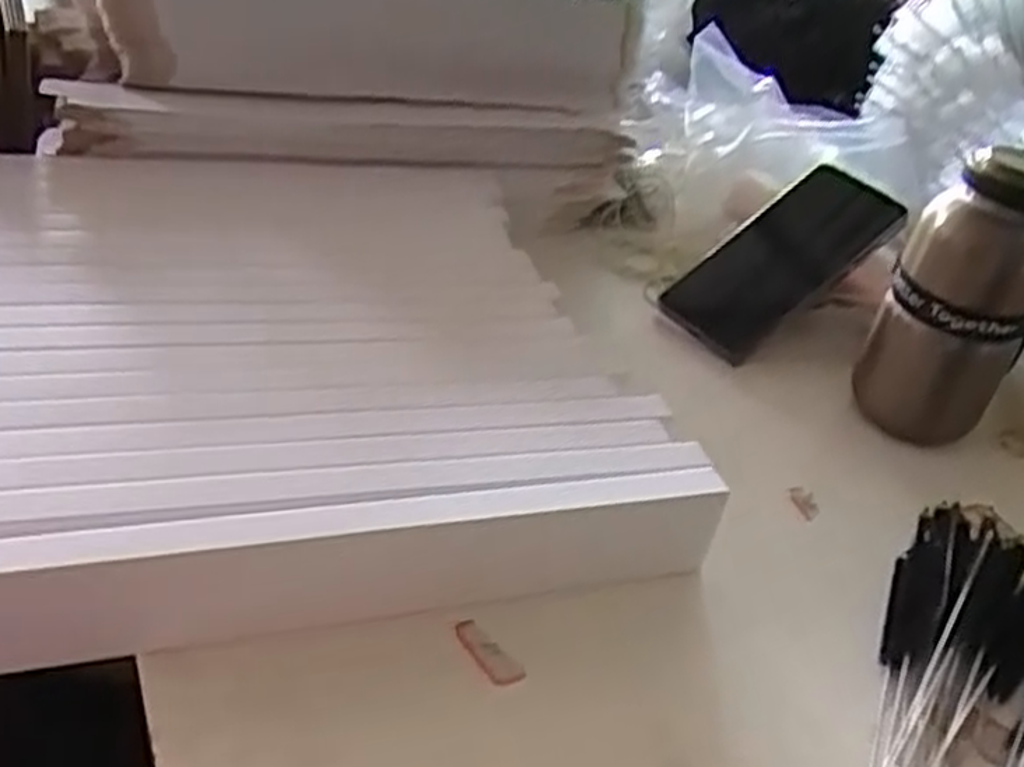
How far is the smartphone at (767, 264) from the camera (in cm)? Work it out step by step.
Opposite edges: (692, 335), (871, 185)
Actual size across the line of sight ≈ 15.7 cm
Size in pixels = √((871 − 692)² + (335 − 185)²) = 234 px
Focal length ≈ 1020 px
Distance = focal length × actual size ÷ size in pixels = 1020 × 15.7 ÷ 234 = 68.4 cm
